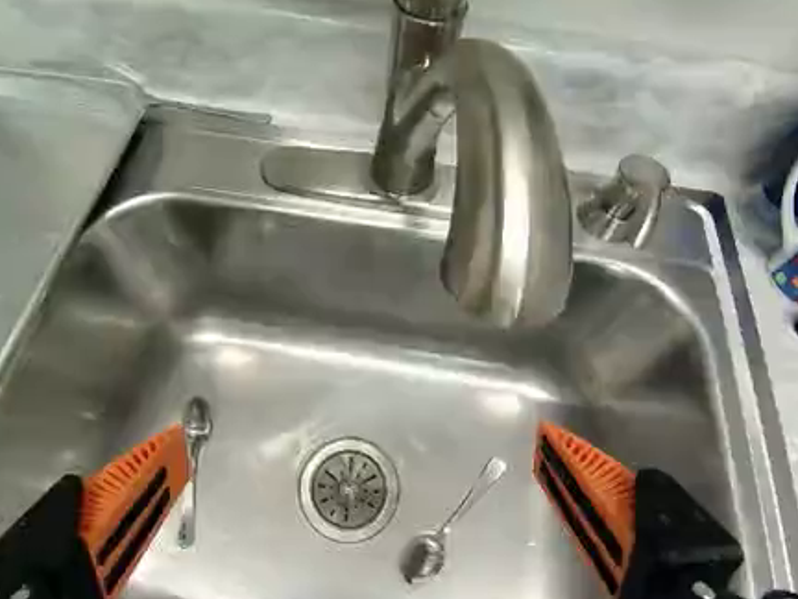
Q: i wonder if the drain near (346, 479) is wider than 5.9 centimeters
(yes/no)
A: Yes.
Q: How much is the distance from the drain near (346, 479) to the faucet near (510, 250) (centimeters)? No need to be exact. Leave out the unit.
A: 41
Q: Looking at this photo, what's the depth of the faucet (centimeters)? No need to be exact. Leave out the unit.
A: 16
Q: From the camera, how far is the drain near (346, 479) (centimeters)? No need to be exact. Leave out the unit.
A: 52
